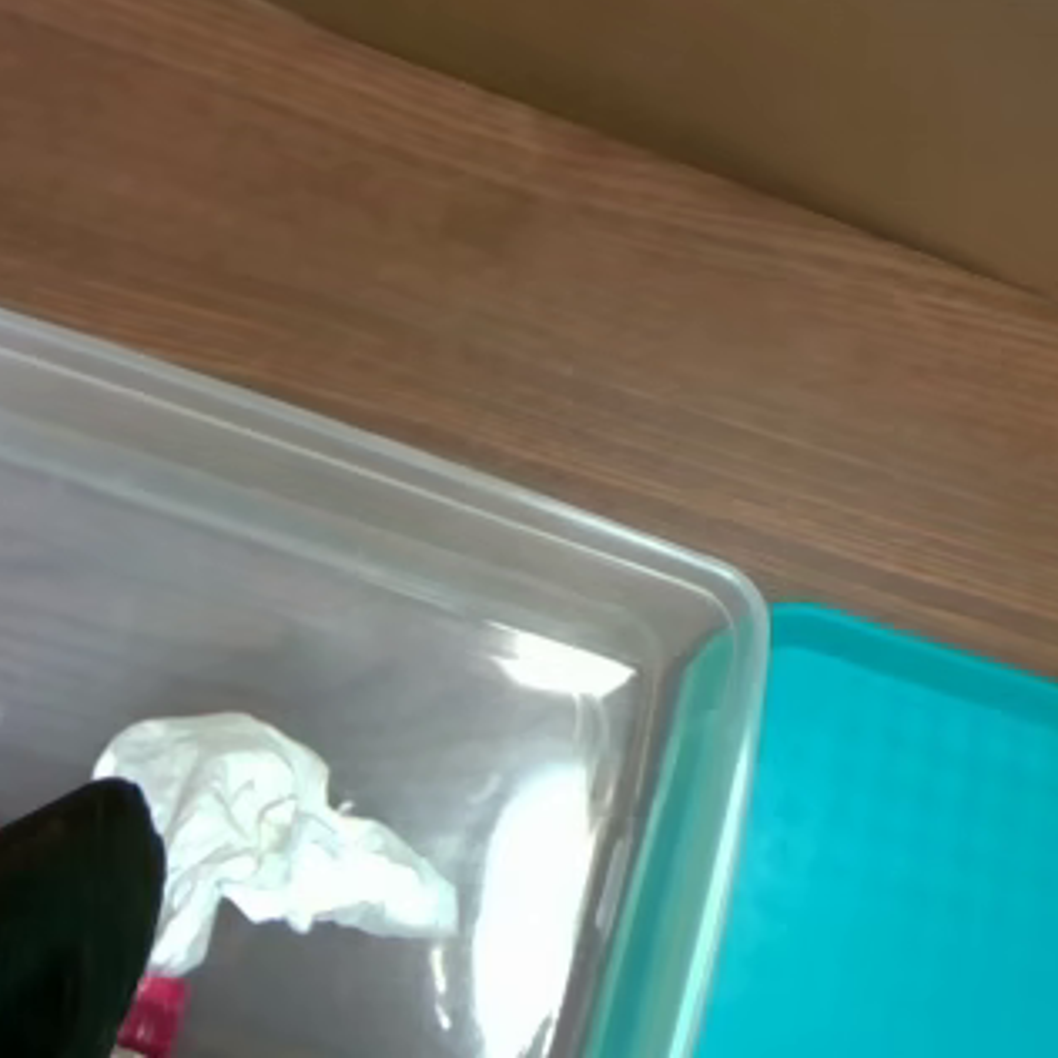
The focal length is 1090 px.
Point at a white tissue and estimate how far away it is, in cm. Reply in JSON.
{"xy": [266, 852], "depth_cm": 31.3}
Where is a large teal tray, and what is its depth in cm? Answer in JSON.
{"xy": [982, 808], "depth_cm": 42.6}
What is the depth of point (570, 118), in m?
0.500
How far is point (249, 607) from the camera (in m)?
0.378
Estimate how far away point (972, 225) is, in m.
0.502
